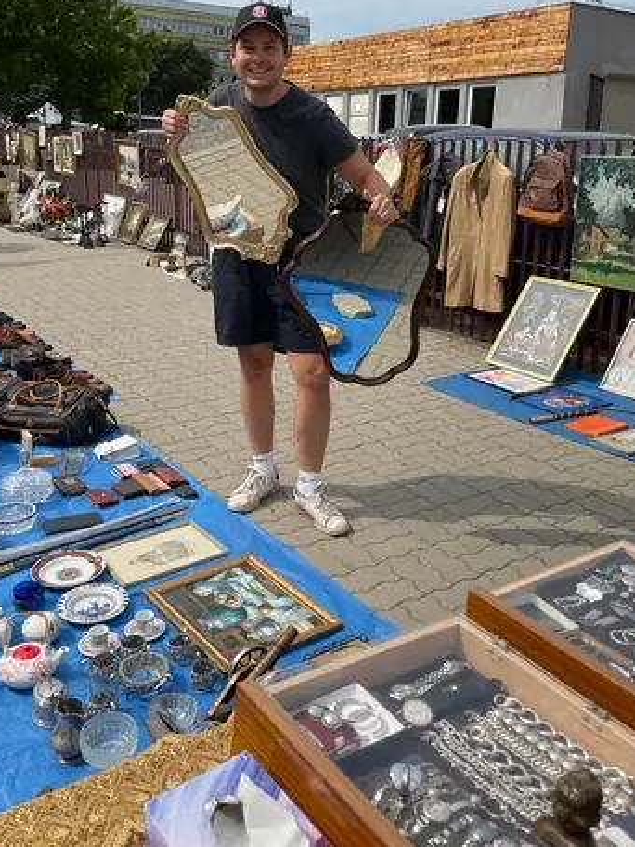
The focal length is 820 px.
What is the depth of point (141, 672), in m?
2.783
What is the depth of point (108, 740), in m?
2.477
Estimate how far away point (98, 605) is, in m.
3.205
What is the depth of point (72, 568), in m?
3.449
